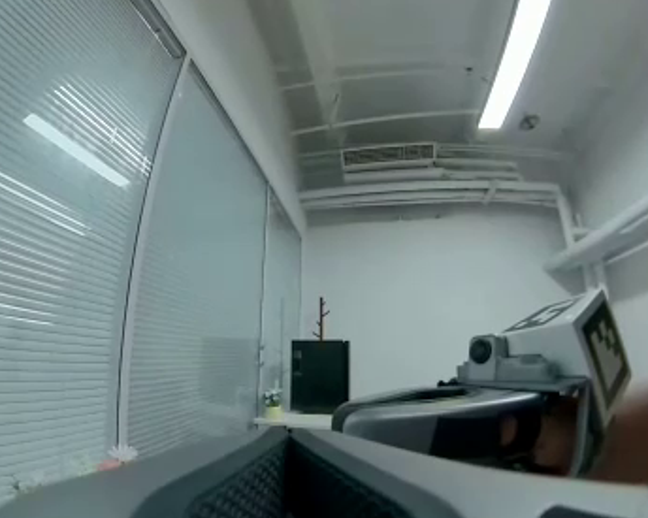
1. I'd like to know which is nearer the camera: the point at (266, 187) or the point at (194, 155).
point at (194, 155)
2. I'd like to know which is nearer the camera: the point at (462, 338) or the point at (138, 428).
point at (138, 428)
3. I'd like to know which is nearer the camera: the point at (517, 390) or the point at (25, 226).
point at (517, 390)
4. From where this photo was taken, how far away is the point at (520, 221) in centimeters?
309.4
5. What's the straight distance from the point at (520, 221) over to the point at (266, 187) in centimeters?
292.9
